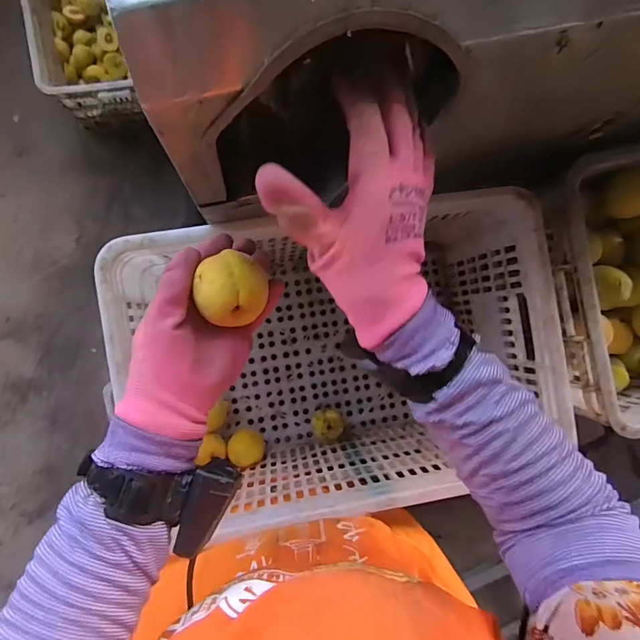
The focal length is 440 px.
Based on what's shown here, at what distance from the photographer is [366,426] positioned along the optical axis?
0.779 m

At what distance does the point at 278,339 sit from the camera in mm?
766

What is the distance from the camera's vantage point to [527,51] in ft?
1.362

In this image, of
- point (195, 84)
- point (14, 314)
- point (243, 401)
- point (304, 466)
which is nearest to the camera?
point (195, 84)

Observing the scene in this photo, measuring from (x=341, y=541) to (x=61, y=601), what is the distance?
0.814ft

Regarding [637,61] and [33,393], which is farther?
[33,393]

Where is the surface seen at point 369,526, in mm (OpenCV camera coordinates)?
(54, 226, 484)

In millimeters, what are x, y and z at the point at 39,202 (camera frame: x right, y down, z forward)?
(-891, -373, 1404)

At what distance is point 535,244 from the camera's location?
0.541m

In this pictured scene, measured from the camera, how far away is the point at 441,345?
29.2 cm

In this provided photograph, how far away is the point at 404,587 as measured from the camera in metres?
0.318

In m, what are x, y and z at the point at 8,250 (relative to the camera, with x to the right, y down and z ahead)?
(-0.977, -0.217, 1.384)

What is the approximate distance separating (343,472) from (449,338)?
37.5 cm

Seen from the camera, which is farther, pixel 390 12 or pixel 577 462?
pixel 577 462

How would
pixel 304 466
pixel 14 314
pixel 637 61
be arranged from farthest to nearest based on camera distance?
pixel 14 314 → pixel 304 466 → pixel 637 61

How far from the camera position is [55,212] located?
4.598 ft

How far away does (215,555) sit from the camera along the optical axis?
0.459 meters

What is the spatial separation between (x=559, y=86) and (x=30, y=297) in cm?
148.1

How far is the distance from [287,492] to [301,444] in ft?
0.632

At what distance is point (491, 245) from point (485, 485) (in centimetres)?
41.9

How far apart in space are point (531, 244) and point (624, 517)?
0.343 m

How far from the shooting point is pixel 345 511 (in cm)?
50.2

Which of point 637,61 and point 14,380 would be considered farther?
point 14,380
